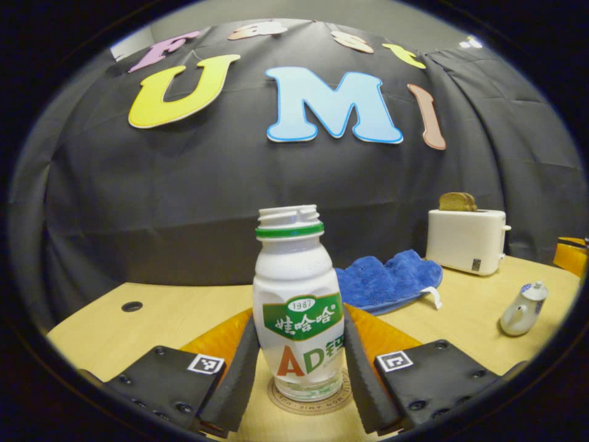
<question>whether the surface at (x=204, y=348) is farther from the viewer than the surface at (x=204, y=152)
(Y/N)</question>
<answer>N</answer>
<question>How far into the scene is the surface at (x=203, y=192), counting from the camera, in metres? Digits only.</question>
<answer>0.397</answer>
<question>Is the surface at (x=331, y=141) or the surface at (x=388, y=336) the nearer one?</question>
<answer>surface at (x=388, y=336)</answer>
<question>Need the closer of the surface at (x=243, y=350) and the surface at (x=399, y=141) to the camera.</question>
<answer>surface at (x=243, y=350)</answer>
